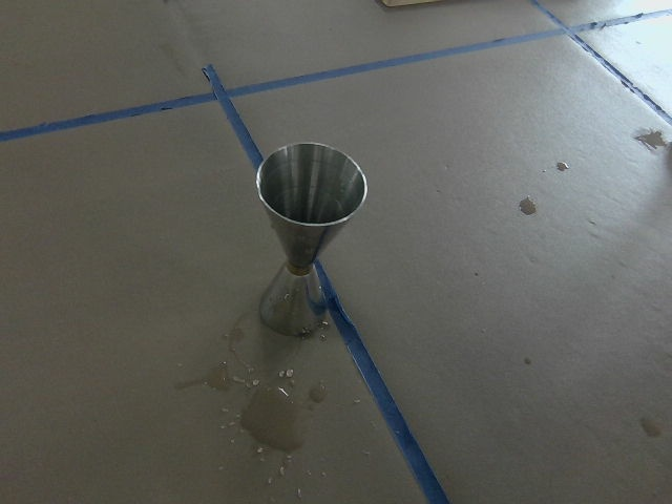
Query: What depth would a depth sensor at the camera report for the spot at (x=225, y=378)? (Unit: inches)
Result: 11
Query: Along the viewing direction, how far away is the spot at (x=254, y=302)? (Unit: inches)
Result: 12
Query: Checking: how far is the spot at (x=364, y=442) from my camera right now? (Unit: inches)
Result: 10
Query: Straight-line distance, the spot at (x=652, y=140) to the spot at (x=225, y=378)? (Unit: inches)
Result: 17
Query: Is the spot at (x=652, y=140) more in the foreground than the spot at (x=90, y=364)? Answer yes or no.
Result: no
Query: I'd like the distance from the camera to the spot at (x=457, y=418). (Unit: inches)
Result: 11
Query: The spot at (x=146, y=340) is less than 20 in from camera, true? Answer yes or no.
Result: yes
